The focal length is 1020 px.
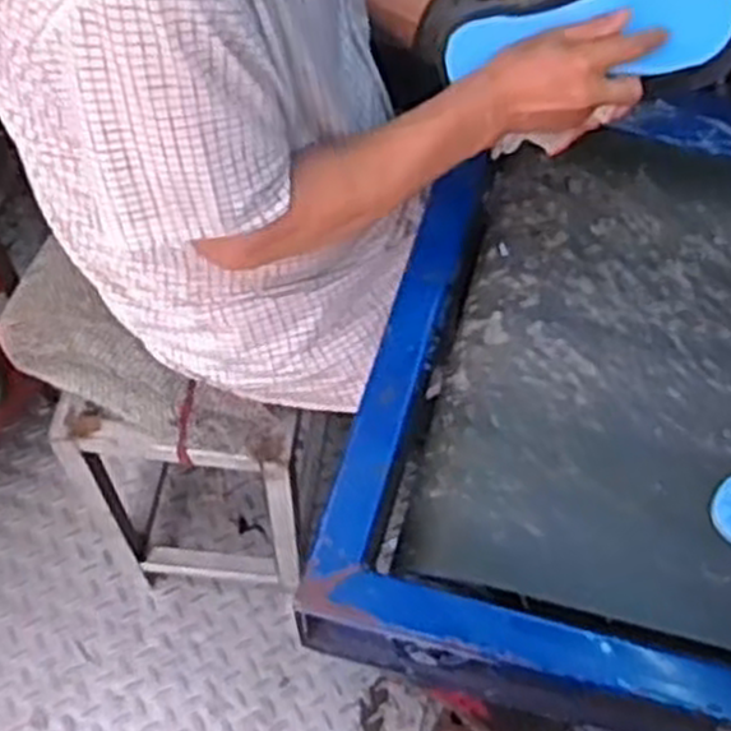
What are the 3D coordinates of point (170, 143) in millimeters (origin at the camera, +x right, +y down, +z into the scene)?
(-136, -157, 732)

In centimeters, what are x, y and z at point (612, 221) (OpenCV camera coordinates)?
(25.0, -14.4, 100.1)

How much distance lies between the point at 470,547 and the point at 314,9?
44.8 centimetres

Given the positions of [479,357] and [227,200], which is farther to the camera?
[479,357]

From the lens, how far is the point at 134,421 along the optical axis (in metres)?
1.144

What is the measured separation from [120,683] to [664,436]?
1016 millimetres

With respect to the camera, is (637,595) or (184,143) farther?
(637,595)

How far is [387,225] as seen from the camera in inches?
43.01

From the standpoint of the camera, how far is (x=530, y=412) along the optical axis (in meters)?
0.884

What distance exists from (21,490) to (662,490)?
1.190 metres

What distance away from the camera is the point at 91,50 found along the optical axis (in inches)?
26.67

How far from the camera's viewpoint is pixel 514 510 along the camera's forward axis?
0.835 metres

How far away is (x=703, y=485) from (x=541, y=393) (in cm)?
16.0

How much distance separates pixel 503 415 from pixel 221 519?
2.956 feet

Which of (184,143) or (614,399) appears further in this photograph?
(614,399)

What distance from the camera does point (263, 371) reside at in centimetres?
106.6

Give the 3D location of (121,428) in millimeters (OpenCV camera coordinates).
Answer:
(-266, 69, 1150)

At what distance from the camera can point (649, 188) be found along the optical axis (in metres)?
1.031

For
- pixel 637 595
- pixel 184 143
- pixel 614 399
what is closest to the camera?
pixel 184 143

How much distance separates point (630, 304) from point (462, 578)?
0.320 m

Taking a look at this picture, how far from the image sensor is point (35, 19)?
2.291ft

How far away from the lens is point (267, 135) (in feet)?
2.553

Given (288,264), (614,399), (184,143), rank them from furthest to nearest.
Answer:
(288,264) > (614,399) > (184,143)
